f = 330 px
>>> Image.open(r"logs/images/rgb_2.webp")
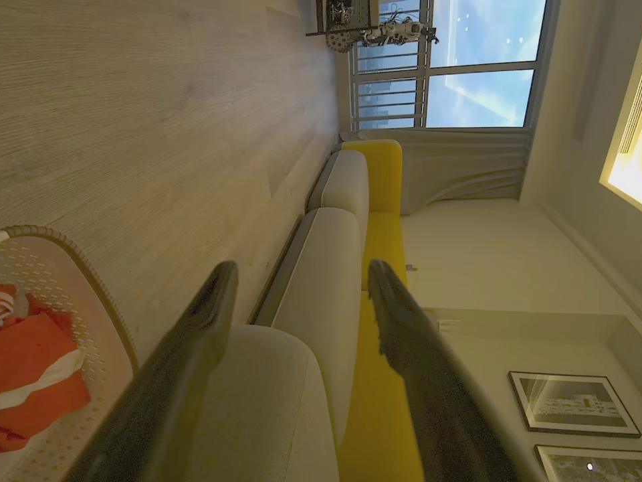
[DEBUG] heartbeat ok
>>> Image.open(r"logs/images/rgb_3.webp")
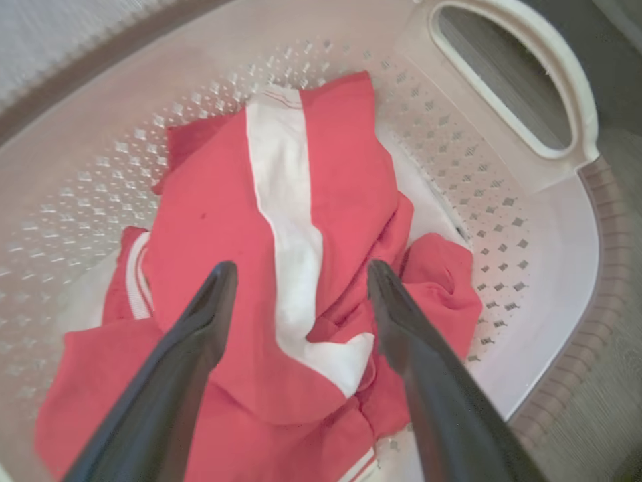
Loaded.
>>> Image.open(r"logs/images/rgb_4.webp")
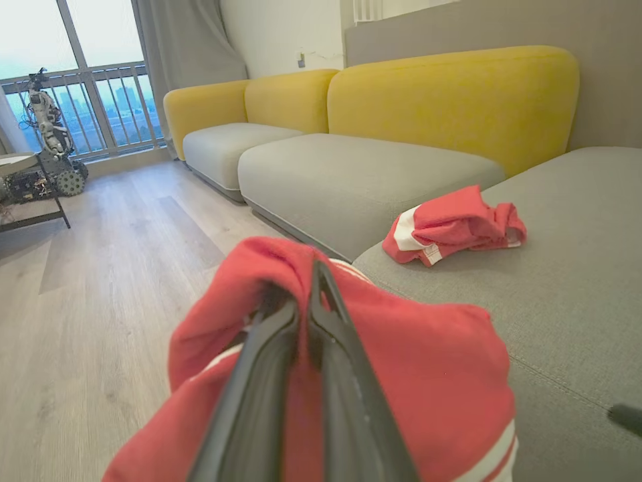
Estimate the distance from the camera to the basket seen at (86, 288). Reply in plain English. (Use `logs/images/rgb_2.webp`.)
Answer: 0.38 m or so.
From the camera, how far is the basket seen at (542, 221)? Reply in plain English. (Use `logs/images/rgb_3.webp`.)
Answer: Around 0.18 m.
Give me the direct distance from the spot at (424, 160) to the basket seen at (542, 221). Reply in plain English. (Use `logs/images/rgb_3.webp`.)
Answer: About 0.08 m, straight-line.
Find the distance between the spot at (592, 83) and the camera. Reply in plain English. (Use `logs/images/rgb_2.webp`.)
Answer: I'd say 3.20 m.
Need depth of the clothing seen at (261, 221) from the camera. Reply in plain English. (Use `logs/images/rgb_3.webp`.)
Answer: The camera is 0.15 m from the clothing seen at (261, 221).
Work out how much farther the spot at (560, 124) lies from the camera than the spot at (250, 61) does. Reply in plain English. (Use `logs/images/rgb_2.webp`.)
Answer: 2.32 m.
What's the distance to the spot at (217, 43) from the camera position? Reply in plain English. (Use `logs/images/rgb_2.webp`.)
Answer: About 0.95 m from the camera.
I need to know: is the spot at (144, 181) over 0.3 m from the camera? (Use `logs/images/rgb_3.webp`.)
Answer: No.
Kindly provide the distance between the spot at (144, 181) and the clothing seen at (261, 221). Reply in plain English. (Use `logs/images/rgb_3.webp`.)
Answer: roughly 0.10 m
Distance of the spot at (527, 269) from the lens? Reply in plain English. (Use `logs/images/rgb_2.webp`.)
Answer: Roughly 2.84 m from the viewpoint.
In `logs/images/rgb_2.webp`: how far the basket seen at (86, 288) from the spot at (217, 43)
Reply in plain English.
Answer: They're about 0.86 m apart.
